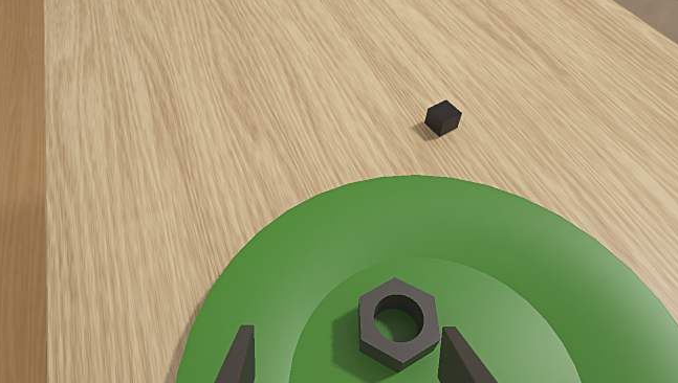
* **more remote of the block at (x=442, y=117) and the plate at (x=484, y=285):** the block
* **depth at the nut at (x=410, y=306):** 0.220 meters
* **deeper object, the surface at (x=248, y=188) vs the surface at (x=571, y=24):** the surface at (x=571, y=24)
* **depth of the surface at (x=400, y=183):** 0.270 meters
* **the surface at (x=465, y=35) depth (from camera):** 0.392 meters
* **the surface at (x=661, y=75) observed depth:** 0.357 meters
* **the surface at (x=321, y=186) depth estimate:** 0.288 meters
